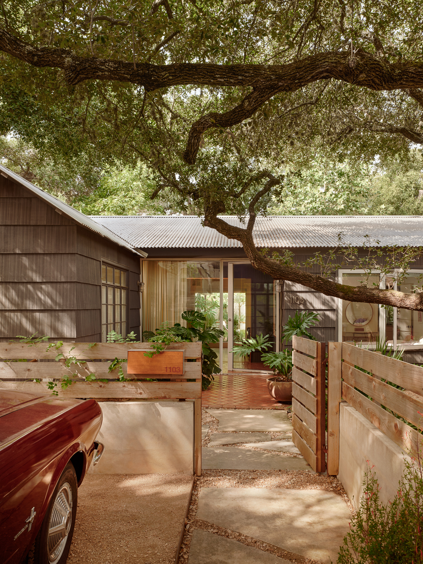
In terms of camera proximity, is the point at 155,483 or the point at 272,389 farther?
the point at 272,389

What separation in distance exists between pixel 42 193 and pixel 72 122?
9.14 feet

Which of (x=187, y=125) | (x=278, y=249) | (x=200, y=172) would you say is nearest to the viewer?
(x=200, y=172)

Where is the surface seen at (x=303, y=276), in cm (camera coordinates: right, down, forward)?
(108, -6, 492)

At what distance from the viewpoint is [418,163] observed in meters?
19.1

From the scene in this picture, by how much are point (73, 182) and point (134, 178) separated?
10.1 feet

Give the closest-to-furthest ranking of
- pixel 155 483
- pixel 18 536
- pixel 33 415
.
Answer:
pixel 18 536 < pixel 33 415 < pixel 155 483

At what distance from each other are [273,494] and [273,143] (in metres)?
5.90

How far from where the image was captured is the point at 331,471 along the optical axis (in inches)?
147

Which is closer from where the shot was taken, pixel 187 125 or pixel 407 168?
pixel 187 125

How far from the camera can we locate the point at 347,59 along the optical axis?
363 cm

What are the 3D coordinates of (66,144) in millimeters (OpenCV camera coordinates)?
(-2705, -2561, 7844)

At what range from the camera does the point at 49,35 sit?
5.45m

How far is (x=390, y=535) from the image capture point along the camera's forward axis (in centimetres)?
182

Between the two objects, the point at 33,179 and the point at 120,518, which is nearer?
the point at 120,518

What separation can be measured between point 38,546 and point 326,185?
801 inches

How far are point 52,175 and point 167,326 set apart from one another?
16657mm

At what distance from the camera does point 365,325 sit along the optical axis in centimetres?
895

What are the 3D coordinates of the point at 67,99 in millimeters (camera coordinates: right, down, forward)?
(-2133, -2705, 6234)

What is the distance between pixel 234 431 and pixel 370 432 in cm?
262

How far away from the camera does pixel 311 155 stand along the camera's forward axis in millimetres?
8680

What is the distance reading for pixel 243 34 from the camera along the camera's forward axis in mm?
5930

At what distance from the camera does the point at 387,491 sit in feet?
7.98
